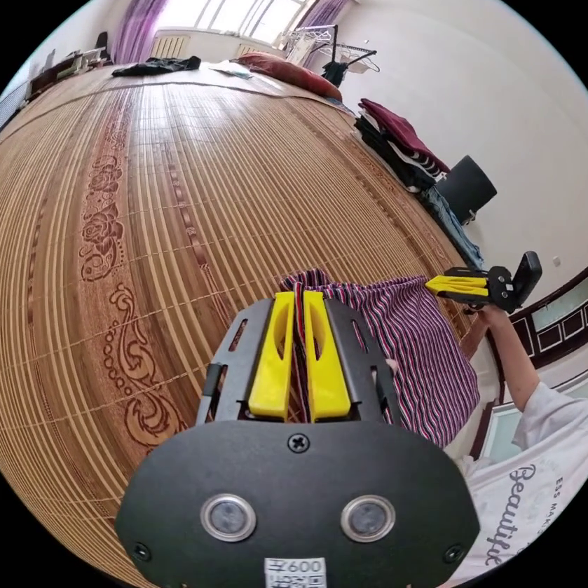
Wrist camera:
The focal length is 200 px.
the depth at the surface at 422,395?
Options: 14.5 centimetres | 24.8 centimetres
24.8 centimetres
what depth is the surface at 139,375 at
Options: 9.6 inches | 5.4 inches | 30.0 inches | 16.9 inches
5.4 inches
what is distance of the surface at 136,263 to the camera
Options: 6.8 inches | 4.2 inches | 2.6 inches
6.8 inches
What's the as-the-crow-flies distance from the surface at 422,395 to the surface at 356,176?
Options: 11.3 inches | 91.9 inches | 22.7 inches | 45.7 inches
22.7 inches
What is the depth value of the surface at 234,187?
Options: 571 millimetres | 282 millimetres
282 millimetres
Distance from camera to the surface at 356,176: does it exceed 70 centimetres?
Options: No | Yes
No
